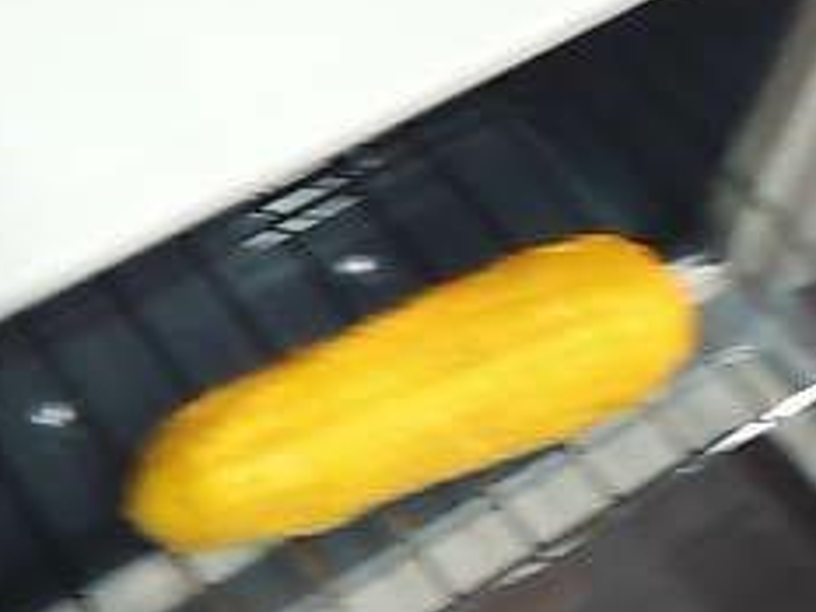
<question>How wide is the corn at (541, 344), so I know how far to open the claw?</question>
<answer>Something like 3.9 cm.</answer>
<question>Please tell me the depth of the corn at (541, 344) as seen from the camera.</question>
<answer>Looks like 35.0 cm.</answer>
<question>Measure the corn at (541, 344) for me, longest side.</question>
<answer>Maybe 13.6 cm.</answer>
